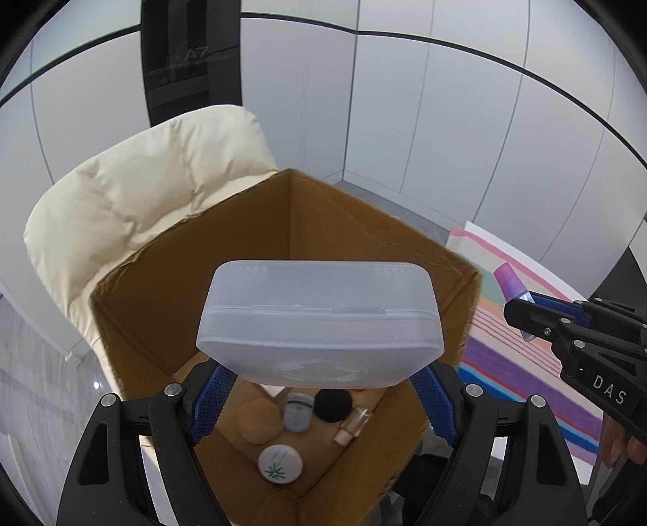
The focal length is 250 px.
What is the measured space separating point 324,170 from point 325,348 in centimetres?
150.7

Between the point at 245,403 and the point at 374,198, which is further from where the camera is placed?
the point at 374,198

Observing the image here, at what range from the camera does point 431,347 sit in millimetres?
67

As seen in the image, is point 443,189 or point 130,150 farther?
point 443,189

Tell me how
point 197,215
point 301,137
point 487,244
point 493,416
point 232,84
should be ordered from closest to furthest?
1. point 493,416
2. point 197,215
3. point 487,244
4. point 232,84
5. point 301,137

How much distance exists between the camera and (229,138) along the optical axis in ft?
1.324

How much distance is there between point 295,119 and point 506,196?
111.6 centimetres

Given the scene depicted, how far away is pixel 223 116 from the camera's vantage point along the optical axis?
1.283ft

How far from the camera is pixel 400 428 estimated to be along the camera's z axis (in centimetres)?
16.2

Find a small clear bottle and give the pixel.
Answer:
(354, 423)

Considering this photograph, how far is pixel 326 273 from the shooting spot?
7.8 cm

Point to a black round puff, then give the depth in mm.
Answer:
[334,406], 307 mm

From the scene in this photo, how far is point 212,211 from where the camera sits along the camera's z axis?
249 millimetres

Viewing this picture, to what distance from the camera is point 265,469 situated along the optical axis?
235 mm

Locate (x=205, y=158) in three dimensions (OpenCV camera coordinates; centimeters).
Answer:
(-22.0, -21.5, 39.6)

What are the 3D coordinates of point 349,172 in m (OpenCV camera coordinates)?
(0.185, -0.672, 1.567)

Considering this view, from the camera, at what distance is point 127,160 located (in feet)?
0.949

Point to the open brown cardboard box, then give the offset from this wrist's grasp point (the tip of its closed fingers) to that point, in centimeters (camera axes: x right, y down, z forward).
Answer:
(348, 227), offset (3.4, -9.4, 18.4)

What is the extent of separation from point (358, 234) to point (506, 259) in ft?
1.501

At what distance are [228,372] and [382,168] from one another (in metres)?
1.511

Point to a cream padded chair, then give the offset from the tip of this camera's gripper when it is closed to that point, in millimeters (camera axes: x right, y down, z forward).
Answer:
(134,190), offset (-315, -173, 181)
